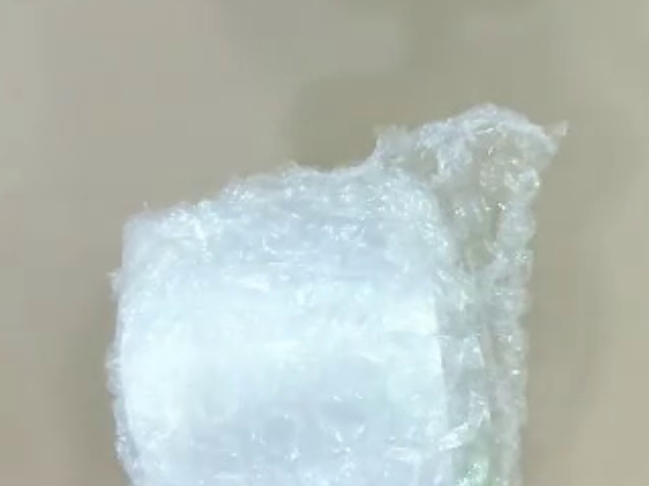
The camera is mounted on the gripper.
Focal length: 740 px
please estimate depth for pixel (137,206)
33cm.
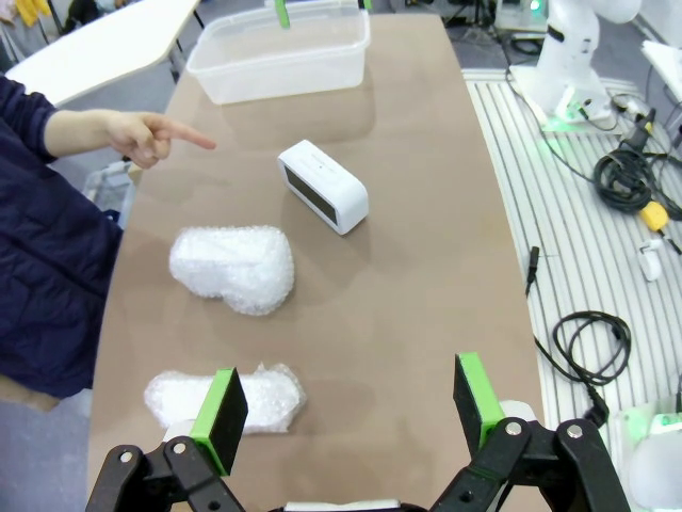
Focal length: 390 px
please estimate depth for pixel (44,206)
50cm.
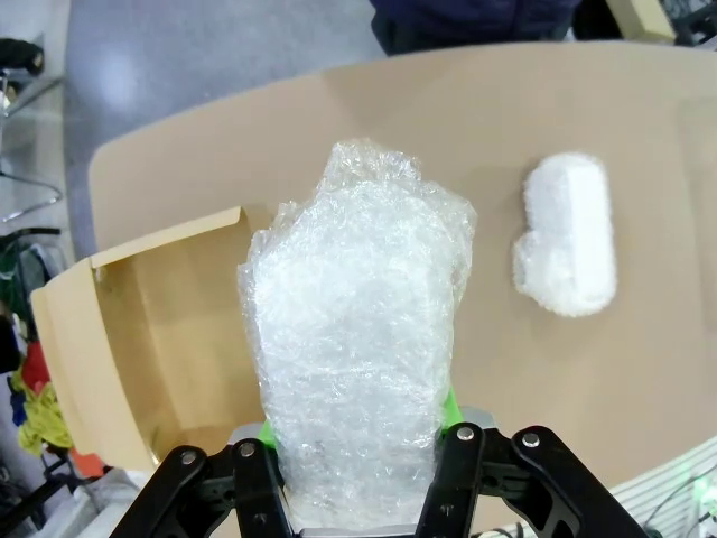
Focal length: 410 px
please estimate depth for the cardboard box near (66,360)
42cm.
